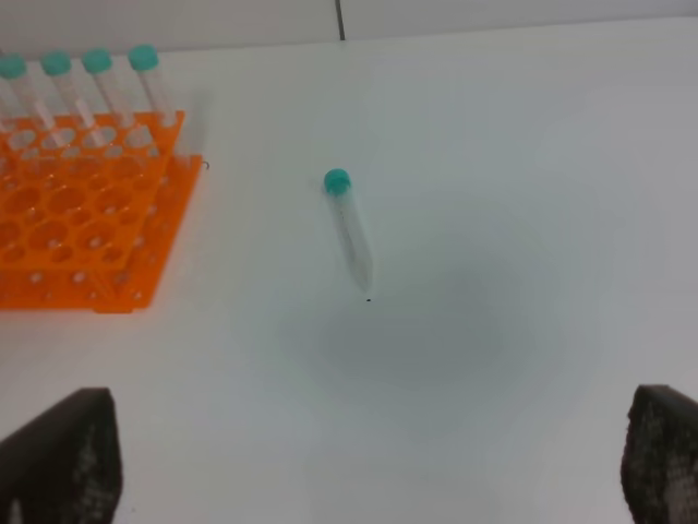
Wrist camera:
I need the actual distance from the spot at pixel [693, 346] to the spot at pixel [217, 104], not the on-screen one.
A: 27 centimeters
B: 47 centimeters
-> B: 47 centimeters
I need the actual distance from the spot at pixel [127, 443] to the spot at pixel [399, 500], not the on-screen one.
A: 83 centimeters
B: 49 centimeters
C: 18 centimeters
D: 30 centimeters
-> C: 18 centimeters
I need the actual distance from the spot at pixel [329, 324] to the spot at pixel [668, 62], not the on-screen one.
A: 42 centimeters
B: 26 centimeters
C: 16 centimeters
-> A: 42 centimeters
